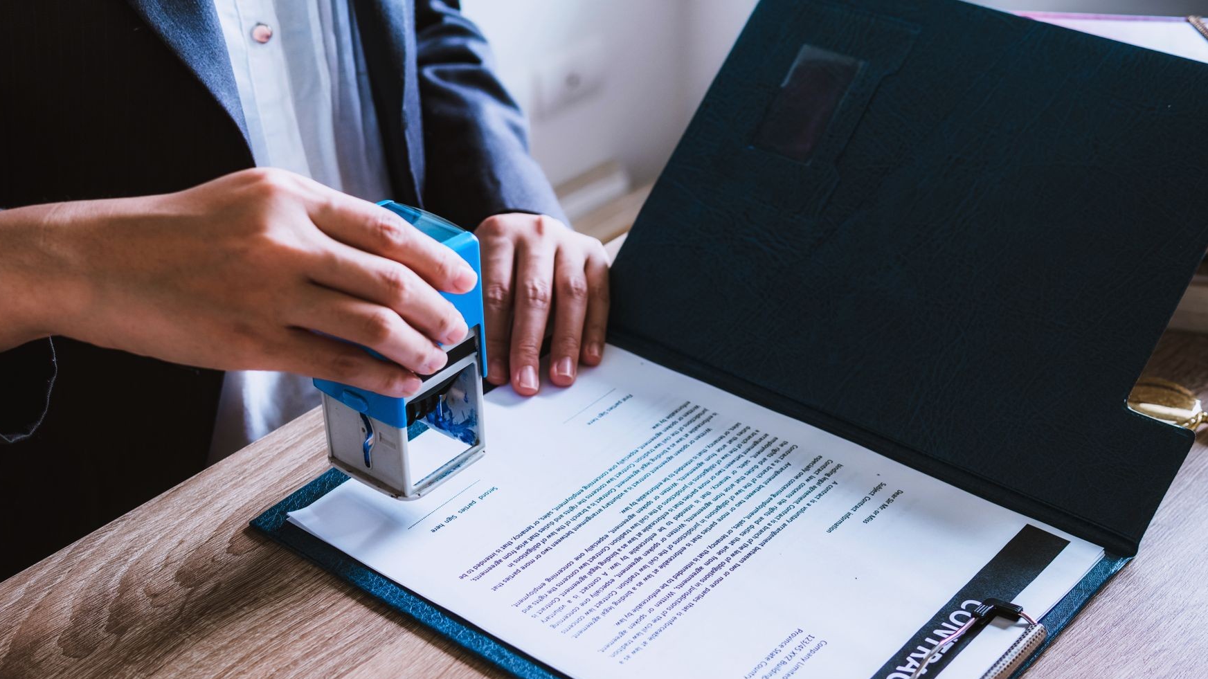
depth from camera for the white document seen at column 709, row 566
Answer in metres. 0.527m
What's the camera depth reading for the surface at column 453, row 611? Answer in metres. 0.515m
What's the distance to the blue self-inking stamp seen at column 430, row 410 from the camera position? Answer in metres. 0.550m
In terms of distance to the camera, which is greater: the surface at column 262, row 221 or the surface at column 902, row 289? the surface at column 902, row 289
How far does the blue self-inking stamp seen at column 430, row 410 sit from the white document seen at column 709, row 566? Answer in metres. 0.115m
